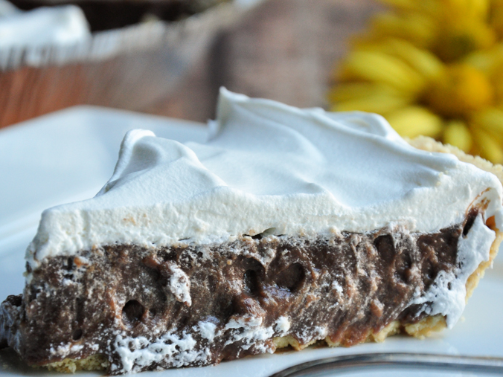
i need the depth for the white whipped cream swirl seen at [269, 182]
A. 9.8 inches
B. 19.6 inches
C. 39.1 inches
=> A. 9.8 inches
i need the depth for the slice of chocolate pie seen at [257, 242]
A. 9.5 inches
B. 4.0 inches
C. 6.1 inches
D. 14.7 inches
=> A. 9.5 inches
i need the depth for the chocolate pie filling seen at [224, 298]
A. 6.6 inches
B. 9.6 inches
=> B. 9.6 inches
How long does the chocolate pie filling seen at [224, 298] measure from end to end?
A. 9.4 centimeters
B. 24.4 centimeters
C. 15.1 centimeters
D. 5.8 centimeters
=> A. 9.4 centimeters
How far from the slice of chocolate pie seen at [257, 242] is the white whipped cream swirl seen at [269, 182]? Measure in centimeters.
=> 1.5 centimeters
